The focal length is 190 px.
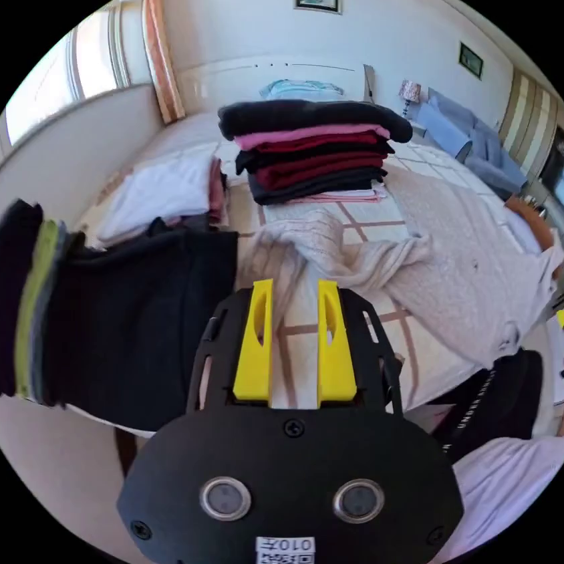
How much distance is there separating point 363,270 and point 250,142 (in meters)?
0.316

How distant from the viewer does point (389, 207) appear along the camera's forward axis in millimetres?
449

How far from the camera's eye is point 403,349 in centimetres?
26.7

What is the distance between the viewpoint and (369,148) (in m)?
0.343

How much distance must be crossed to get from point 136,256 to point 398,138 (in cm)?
59.6

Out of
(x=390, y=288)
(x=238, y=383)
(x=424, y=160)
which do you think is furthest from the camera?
(x=424, y=160)

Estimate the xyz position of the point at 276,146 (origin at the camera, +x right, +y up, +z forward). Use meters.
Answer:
(-0.012, 0.262, 0.310)

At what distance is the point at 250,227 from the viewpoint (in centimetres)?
42.1

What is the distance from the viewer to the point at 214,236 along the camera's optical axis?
0.241 metres

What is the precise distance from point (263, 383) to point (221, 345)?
0.087 feet

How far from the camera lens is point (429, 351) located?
0.850 feet

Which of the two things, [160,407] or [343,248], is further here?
[343,248]

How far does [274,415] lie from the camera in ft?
0.161

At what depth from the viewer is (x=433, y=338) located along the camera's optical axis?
0.877 feet

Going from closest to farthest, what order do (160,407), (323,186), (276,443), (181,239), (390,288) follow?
(276,443)
(160,407)
(181,239)
(390,288)
(323,186)

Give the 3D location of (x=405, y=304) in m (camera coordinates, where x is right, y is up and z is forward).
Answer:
(0.223, -0.040, 0.295)

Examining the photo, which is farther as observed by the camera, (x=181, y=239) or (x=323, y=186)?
(x=323, y=186)

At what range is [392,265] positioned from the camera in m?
0.326

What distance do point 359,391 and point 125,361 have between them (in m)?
0.288

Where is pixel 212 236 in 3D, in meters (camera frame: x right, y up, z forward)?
(-0.094, 0.062, 0.240)

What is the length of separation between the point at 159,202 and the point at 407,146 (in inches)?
48.42

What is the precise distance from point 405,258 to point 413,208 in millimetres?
237
